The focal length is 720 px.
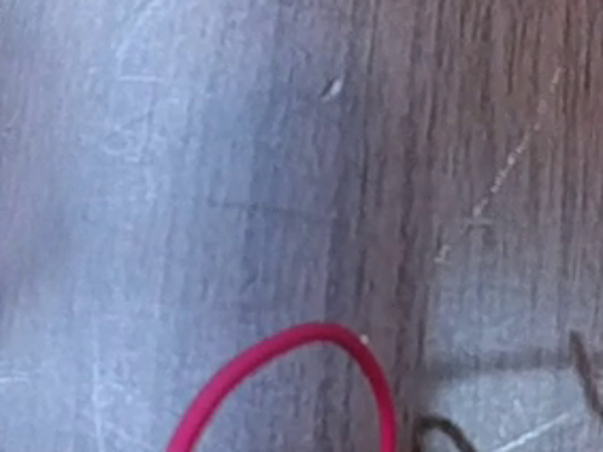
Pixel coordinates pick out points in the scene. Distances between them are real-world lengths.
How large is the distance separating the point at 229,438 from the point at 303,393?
0.012 metres

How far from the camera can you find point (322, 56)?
102 mm

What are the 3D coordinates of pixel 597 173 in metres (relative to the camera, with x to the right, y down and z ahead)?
(0.041, -0.008, 0.095)

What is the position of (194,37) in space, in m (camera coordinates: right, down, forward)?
(-0.016, -0.028, 0.104)

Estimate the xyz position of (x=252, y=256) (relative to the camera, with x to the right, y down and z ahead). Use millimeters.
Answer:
(-7, 4, 99)

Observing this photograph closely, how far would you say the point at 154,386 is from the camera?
0.322ft

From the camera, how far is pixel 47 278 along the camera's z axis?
0.102 meters

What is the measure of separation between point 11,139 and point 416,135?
0.061 metres

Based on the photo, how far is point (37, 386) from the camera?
10.1 centimetres

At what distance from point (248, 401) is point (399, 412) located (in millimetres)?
21

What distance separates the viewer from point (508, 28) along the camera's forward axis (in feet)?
0.325

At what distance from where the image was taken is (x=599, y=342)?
9.1 cm

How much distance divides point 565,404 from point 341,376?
3.1cm

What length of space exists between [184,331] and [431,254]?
0.035 meters

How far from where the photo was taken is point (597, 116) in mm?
96

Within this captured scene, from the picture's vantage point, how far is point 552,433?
0.091m

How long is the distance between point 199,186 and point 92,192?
0.016 metres

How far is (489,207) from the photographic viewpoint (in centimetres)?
9.6
